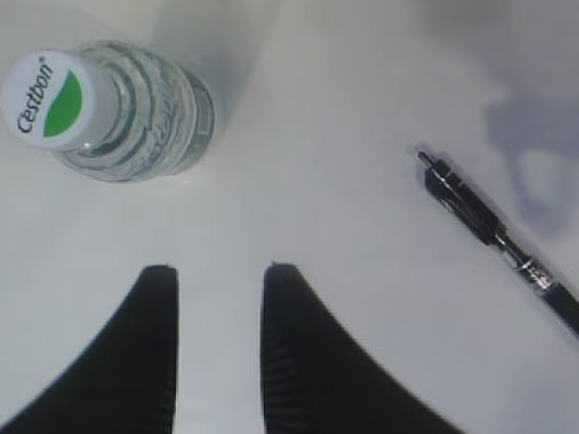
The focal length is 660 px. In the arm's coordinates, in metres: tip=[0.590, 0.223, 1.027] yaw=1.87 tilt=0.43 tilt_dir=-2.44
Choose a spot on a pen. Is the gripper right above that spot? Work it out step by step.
Pen: pixel (444, 184)
Going straight down, the gripper lands at: (291, 210)
Error right in the image ≈ 0.078 m
Error up in the image ≈ 0.016 m
Image right, in the arm's axes = (cos(yaw), sin(yaw)) = (cos(1.87), sin(1.87)) = (-0.295, 0.956)
Image up, in the arm's axes = (-sin(yaw), cos(yaw)) = (-0.956, -0.295)
Move = error right × image right + error up × image up = 0.078 × (-0.295, 0.956) + 0.016 × (-0.956, -0.295) = (-0.038, 0.070) m
Goal = tip + move = (0.590, 0.223) + (-0.038, 0.070) = (0.552, 0.293) m
Distance to move = √((-0.038)² + 0.070²) = 0.080 m
Lined up (within 0.02 m)? 0.080 ≥ 0.02, so no
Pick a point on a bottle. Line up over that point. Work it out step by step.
Bottle: pixel (119, 112)
Going straight down, the gripper lands at: (291, 210)
Error right in the image ≈ -0.050 m
Error up in the image ≈ 0.043 m
Image right, in the arm's axes = (cos(yaw), sin(yaw)) = (cos(1.87), sin(1.87)) = (-0.295, 0.956)
Image up, in the arm's axes = (-sin(yaw), cos(yaw)) = (-0.956, -0.295)
Move = error right × image right + error up × image up = -0.050 × (-0.295, 0.956) + 0.043 × (-0.956, -0.295) = (-0.026, -0.060) m
Goal = tip + move = (0.590, 0.223) + (-0.026, -0.060) = (0.564, 0.163) m
Distance to move = √((-0.026)² + (-0.060)²) = 0.065 m
Lined up to begin with (within 0.02 m)? 0.065 ≥ 0.02, so no
